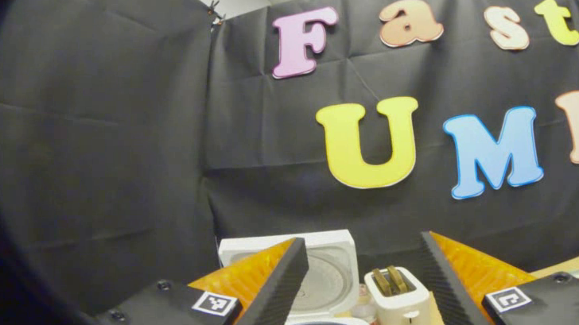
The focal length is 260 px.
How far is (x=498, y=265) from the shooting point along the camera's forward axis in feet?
0.26

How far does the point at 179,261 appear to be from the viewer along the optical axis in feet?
2.81

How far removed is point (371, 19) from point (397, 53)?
0.762 ft

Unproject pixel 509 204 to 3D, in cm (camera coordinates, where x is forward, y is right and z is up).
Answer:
(63.4, 74.0, -21.2)

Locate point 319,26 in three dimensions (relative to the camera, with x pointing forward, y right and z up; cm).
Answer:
(93.5, 9.7, 65.3)

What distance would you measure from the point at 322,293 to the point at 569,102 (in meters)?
1.11

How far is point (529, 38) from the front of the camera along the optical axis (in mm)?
541

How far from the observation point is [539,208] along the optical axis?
1.879 feet

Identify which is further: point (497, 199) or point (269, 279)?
point (497, 199)

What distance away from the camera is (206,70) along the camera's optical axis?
113.2cm

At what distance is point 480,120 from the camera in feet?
2.20

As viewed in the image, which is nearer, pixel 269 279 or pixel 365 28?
pixel 269 279

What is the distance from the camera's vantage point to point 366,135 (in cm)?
85.1

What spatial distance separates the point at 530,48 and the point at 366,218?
1.01 m

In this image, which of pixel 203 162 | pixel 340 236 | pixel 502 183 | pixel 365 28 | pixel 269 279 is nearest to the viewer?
pixel 269 279

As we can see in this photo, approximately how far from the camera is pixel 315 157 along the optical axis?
914mm

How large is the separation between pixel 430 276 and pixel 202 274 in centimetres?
104.4

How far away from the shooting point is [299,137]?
943mm

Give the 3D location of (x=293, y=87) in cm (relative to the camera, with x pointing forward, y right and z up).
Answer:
(97.1, 0.9, 33.4)

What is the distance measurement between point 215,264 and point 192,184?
0.39 meters

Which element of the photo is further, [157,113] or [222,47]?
[222,47]

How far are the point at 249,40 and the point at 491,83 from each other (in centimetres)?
108.3

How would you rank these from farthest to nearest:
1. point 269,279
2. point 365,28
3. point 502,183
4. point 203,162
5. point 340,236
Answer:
point 203,162 > point 365,28 > point 502,183 > point 340,236 > point 269,279
